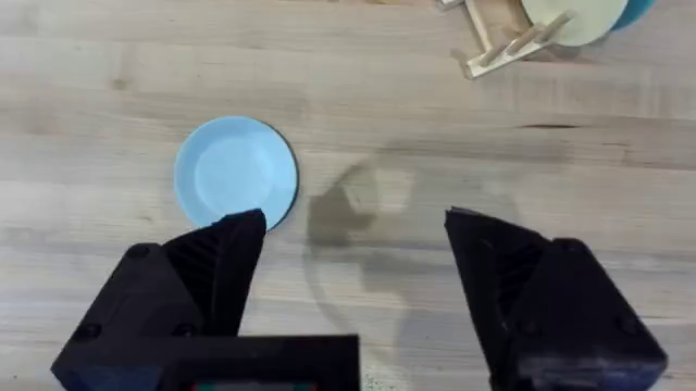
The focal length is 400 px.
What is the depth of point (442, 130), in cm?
36.9
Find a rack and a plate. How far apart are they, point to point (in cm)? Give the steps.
Rack: pixel (495, 49), depth: about 35.0 cm
Plate: pixel (236, 175), depth: about 37.3 cm
Gap in the image plane: about 25.9 cm
Depth gap = 37.3 - 35.0 = 2.3 cm
Straight-line distance = sqrt(gap in the image plane^2 + depth gap^2) = sqrt(25.9^2 + 2.3^2) = 26.0 cm
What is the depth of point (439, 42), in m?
0.36
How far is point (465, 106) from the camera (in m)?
0.37
